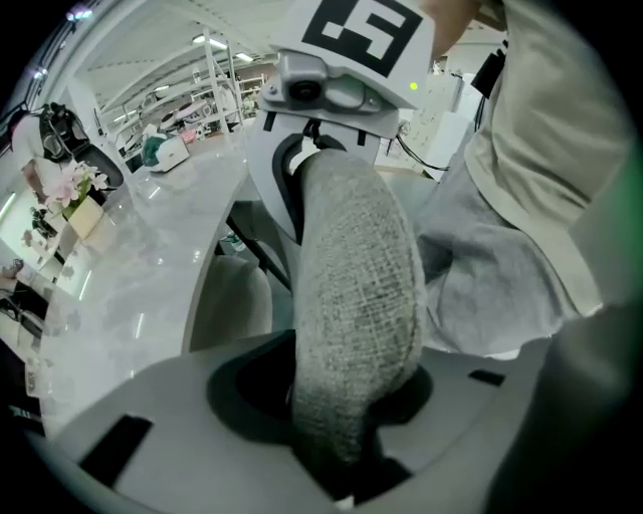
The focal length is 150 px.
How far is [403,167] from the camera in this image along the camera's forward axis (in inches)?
100.36

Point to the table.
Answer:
(152, 270)

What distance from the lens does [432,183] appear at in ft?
5.718
